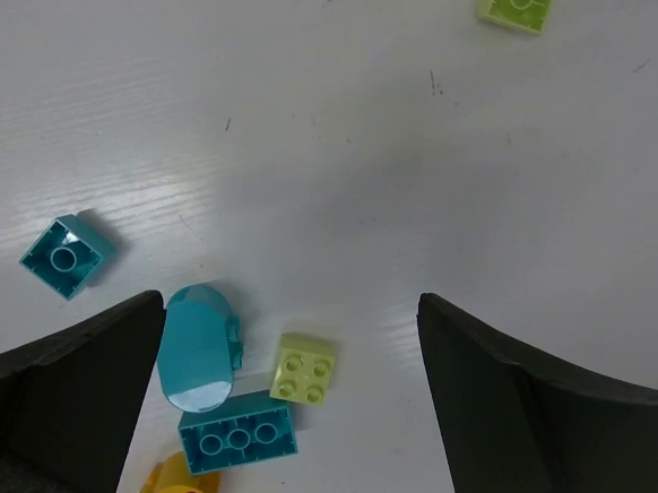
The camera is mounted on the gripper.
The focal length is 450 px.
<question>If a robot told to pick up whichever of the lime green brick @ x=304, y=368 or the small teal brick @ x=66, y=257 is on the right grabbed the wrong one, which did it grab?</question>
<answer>The small teal brick.</answer>
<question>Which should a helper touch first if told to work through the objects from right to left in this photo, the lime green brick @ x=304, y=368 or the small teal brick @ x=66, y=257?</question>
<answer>The lime green brick.</answer>
